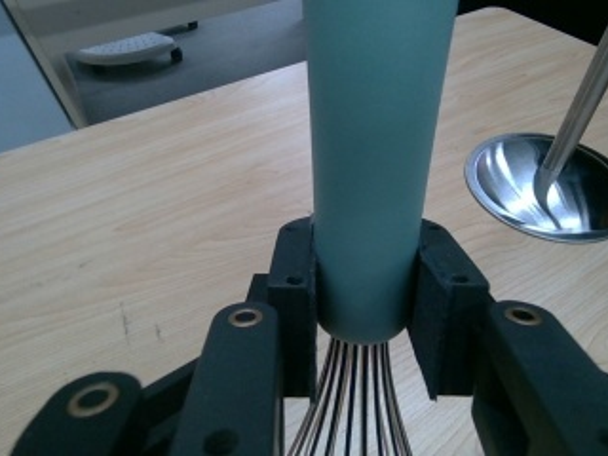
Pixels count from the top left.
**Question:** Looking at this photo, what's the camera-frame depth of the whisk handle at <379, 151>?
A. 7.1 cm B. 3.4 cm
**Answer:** A

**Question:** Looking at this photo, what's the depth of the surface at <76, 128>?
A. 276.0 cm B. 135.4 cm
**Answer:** B

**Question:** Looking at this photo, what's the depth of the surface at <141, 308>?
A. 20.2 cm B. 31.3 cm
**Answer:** B

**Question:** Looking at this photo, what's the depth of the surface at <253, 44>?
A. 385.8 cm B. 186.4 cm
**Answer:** B

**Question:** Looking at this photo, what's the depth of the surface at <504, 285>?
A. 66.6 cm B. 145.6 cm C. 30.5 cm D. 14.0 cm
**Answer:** C

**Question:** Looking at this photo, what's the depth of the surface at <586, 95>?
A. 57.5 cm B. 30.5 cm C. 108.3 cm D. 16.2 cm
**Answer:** B

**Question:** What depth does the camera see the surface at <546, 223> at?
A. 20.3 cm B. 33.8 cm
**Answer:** B

